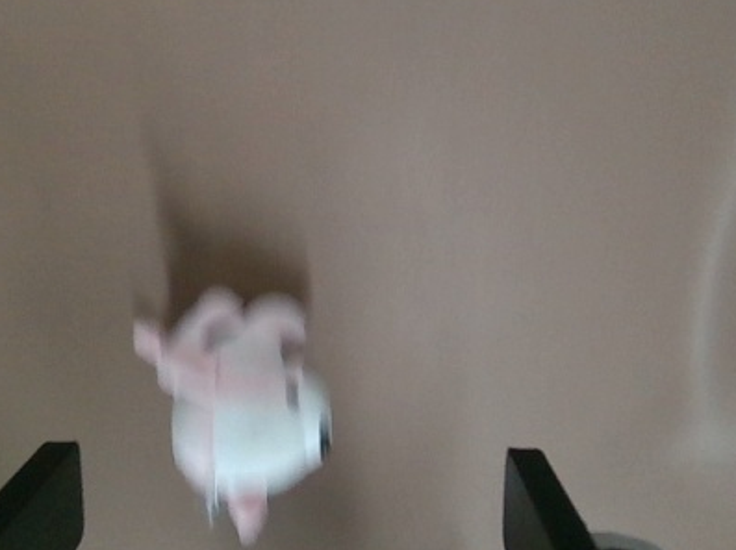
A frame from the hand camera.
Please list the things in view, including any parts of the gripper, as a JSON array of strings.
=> ["soft toy", "left gripper finger", "right gripper finger"]
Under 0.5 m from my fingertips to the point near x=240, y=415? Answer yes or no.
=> Yes.
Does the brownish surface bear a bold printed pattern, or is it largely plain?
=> Largely plain
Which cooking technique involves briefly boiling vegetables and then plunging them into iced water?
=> Blanching
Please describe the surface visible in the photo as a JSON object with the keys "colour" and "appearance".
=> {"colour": "brownish beige", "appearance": "plain and smooth"}
